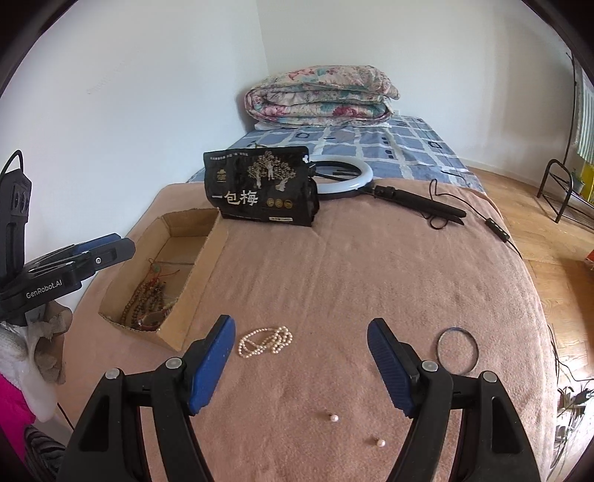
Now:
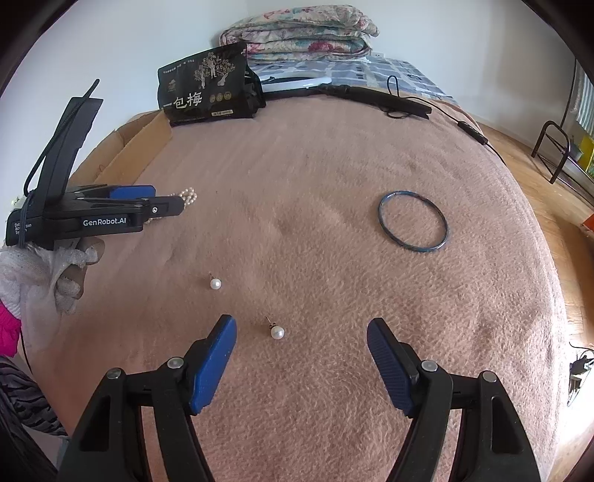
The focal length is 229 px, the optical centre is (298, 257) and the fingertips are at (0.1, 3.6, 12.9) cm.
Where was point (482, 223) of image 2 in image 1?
[501, 340]
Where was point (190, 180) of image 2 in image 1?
[276, 311]
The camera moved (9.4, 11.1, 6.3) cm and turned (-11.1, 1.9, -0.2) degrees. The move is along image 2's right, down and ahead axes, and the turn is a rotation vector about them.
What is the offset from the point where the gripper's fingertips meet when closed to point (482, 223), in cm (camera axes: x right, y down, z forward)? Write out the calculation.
In image 1: (501, 340)
Lens distortion: too large to triangulate
Depth: about 17.8 cm
Right of the camera: about 19.1 cm
Down from the camera: about -3.5 cm
Offset = (right, down, depth) - fingertips = (19.1, -3.5, 17.8) - (0.1, 3.6, 12.9) = (19.0, -7.1, 4.9) cm
Between the fingers? no
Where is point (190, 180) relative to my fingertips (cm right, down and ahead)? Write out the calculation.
In image 1: (276, 311)
Lens distortion: too large to triangulate
Depth: about 25.0 cm
Right of the camera: about -13.5 cm
Down from the camera: about -9.6 cm
Offset = (right, down, depth) - fingertips = (-13.5, -9.6, 25.0) - (0.1, 3.6, 12.9) = (-13.6, -13.2, 12.1) cm
Between the fingers? no
